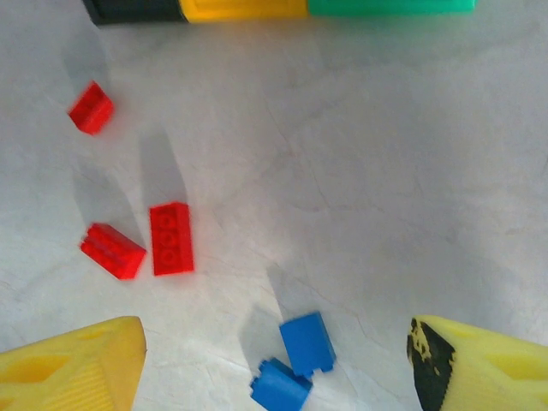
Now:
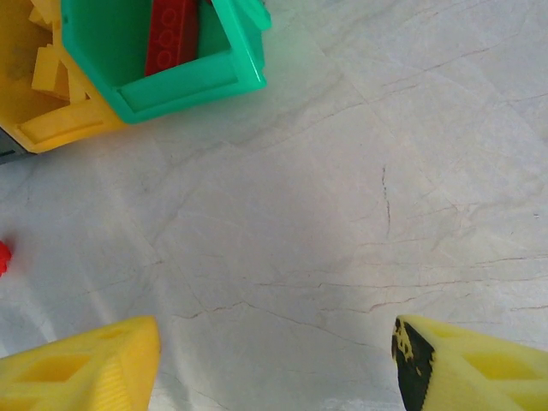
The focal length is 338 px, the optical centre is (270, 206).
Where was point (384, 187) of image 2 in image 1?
out of view
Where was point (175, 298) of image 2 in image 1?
[296, 189]
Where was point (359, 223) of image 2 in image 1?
[516, 157]
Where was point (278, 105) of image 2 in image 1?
[462, 38]
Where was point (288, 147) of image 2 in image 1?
[462, 77]
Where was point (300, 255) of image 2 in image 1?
[446, 174]
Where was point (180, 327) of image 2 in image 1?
[294, 217]
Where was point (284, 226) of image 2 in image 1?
[437, 145]
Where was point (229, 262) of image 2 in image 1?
[367, 167]
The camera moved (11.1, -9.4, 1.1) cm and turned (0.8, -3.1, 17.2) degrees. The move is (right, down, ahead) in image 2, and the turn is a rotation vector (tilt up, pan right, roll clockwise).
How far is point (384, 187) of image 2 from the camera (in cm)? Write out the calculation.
In image 1: out of view, so can't triangulate
Estimated depth: about 20.9 cm
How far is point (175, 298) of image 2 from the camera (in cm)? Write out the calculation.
In image 1: (296, 189)
Lens distortion: small
Corrected for the turn = (296, 189) rotated by (-0.8, 3.1, -17.2) degrees = (309, 184)
Parallax in x = 309 - 175 = 134 px
Pixels from centre = 309 - 270 = 39 px
Depth = (focal length * move right - pixels from centre * move ahead) / parallax = (338 * 11.1 - 39 * 1.1) / 134 = (3751.8 - 42.9) / 134 = 3708.9 / 134 = 27.7 cm
